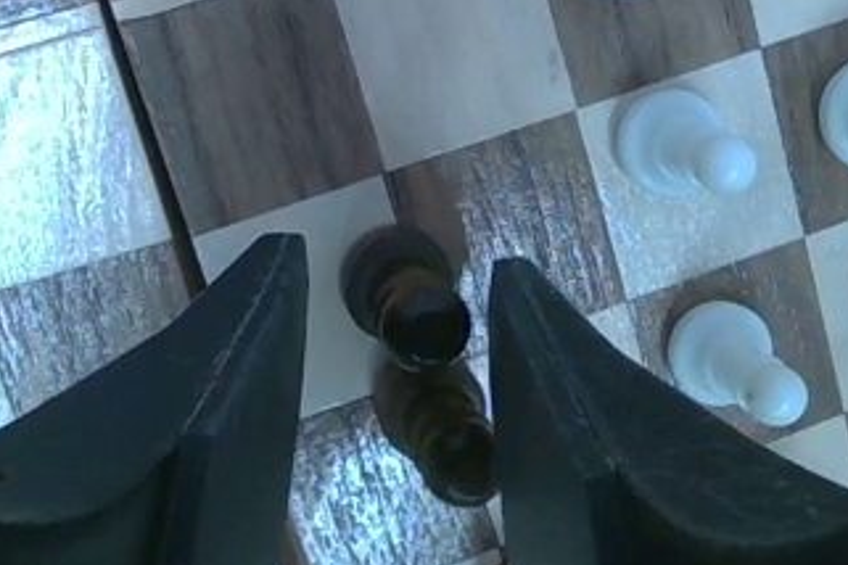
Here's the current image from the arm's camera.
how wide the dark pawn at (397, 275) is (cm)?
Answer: 1.4
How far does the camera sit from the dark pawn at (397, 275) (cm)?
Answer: 15.1
